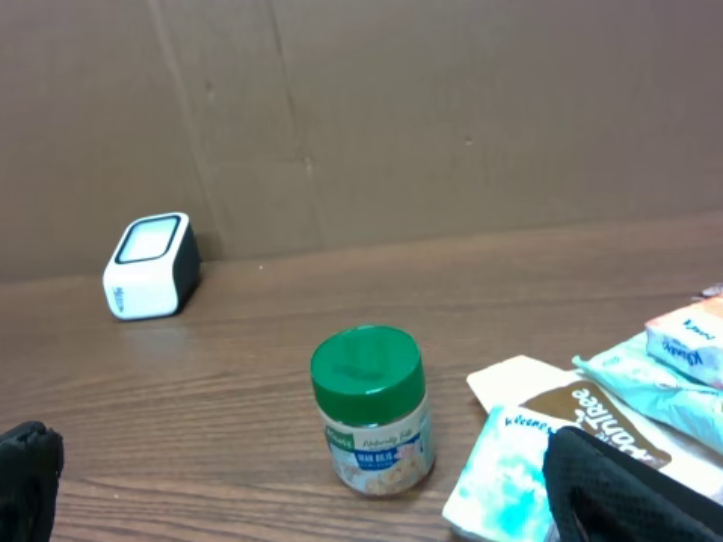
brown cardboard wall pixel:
<438, 121>
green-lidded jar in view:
true
